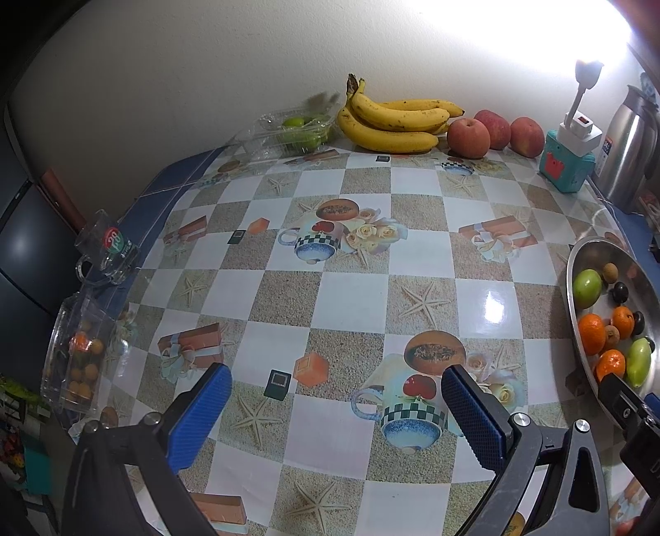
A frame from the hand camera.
Of the spot at pixel [280, 288] and the spot at pixel [416, 87], the one sitting further away is the spot at pixel [416, 87].
From the viewpoint of this photo, the spot at pixel [356, 438] is 0.168 metres away.
Judging by eye, the spot at pixel [296, 152] is 0.402 metres from the camera.
The spot at pixel [468, 188] is more remote from the camera than the spot at pixel [394, 285] by 0.053 metres.
From the viewpoint of this photo, the spot at pixel [249, 454] is 0.171 metres away.
